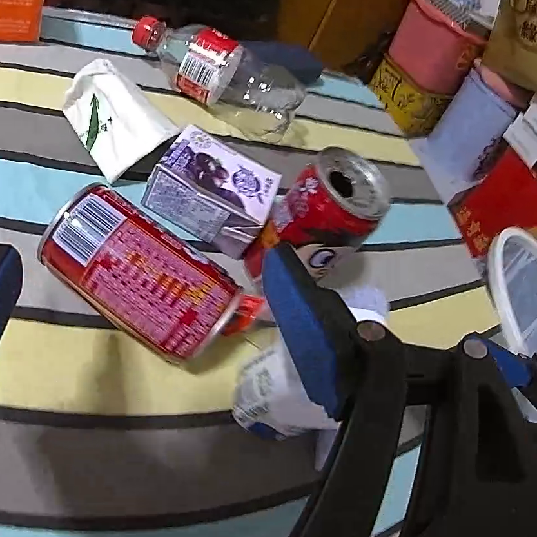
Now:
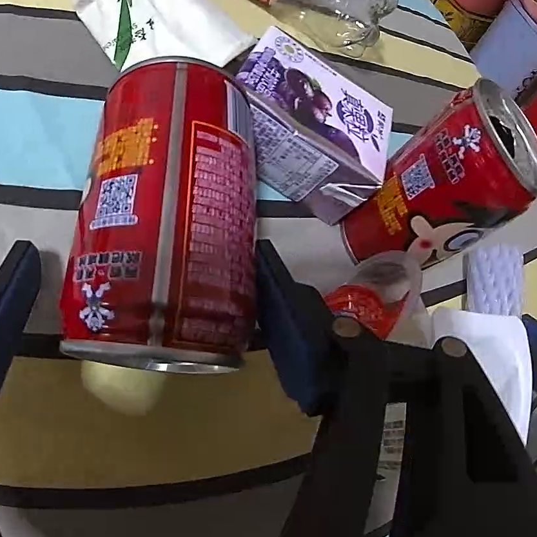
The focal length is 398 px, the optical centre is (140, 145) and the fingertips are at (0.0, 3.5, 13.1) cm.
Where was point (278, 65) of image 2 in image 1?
[190, 151]
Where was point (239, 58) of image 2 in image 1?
[166, 145]
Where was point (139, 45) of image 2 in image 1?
[103, 135]
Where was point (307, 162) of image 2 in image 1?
[208, 213]
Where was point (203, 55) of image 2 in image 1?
[143, 144]
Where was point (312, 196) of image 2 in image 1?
[218, 238]
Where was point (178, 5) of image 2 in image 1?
[130, 109]
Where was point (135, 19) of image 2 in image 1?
[100, 117]
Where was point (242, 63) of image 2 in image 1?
[167, 149]
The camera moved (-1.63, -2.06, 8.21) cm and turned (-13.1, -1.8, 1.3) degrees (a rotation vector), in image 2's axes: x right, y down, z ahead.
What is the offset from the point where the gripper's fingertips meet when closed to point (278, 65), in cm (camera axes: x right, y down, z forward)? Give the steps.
In image 1: (190, 151)
Lens distortion: too large to triangulate
Depth ≈ 14.7 cm
Right of the camera ≈ 5.4 cm
Down from the camera ≈ -3.1 cm
From the fingertips = (right, down, depth) - fingertips = (5.4, -3.1, 14.7) - (0.0, 3.5, 13.1) = (5.4, -6.6, 1.6) cm
Between the fingers? no
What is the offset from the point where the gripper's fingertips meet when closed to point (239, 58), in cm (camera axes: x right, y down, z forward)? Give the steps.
In image 1: (166, 145)
Lens distortion: small
With the camera's turn undone = (166, 145) rotated by (13.1, 1.8, -1.3) degrees = (178, 51)
Disparity in x = 178 - 239 = -61 px
Pixels from centre = 178 - 140 = 38 px
Depth = (focal length · move right - pixels from centre · move ahead) / disparity = (398 · (-1.63) - 38 · 8.21) / (-61) = (-648.74 - 311.98) / (-61) = -960.72 / (-61) = 15.7 cm
Right of the camera ≈ 4.1 cm
Down from the camera ≈ -3.6 cm
From the fingertips = (right, down, depth) - fingertips = (4.1, -3.6, 15.7) - (0.0, 3.5, 13.1) = (4.1, -7.1, 2.6) cm
Between the fingers? no
